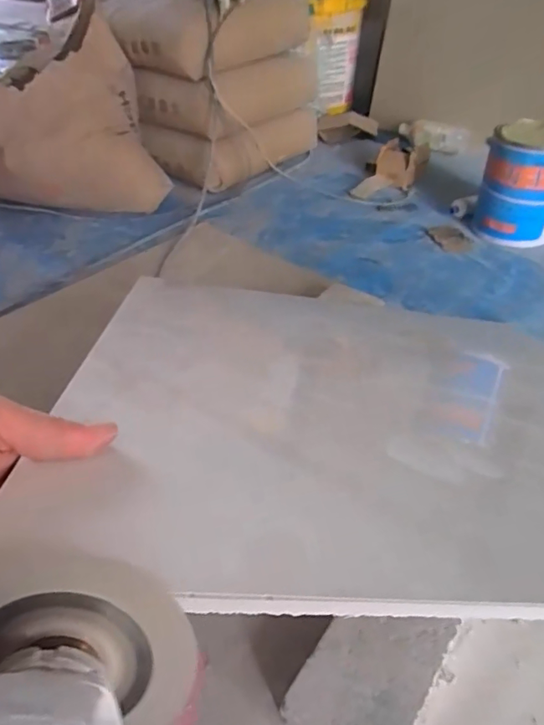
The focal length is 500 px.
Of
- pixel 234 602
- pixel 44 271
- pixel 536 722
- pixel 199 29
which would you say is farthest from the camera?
pixel 199 29

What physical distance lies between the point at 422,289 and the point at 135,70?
35.92 inches

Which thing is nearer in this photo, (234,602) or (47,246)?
(234,602)

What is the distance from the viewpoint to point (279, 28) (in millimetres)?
1190

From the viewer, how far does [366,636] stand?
0.442 m

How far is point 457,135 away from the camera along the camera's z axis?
55.19 inches

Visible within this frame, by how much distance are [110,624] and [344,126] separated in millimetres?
1589

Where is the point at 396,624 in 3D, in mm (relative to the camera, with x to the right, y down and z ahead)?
(112, 236, 452)

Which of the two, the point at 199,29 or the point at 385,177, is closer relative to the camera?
the point at 199,29

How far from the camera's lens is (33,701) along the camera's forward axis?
0.476 feet

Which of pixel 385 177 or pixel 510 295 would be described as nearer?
pixel 510 295

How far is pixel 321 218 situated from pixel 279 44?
0.463 metres

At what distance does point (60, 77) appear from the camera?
1031 mm

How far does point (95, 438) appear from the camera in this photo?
0.855 feet

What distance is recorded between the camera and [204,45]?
1.107 metres

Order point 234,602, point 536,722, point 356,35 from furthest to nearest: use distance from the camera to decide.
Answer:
point 356,35 > point 536,722 > point 234,602

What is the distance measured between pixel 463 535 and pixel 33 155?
1.162 meters

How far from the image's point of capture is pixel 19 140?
104.5 cm

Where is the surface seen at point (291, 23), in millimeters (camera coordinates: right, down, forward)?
(47, -805, 1190)

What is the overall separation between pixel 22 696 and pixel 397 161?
1.292m

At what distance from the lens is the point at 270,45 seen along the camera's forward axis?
3.983 feet

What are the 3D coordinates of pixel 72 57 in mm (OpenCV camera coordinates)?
(-424, -649, 1067)

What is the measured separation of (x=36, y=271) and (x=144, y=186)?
0.354 metres
